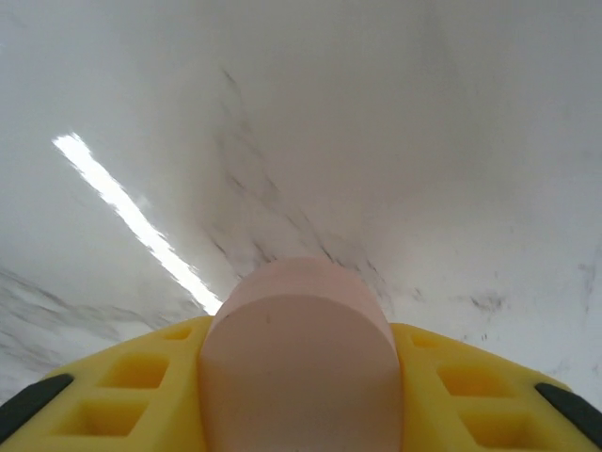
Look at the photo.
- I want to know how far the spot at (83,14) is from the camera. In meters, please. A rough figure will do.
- 0.08 m, roughly.
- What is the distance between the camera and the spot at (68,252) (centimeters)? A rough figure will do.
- The spot at (68,252) sits about 10 cm away.
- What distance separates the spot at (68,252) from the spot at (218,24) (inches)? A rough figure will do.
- Approximately 3 in.
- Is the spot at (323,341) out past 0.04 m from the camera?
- Yes.
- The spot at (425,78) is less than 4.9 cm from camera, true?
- No.
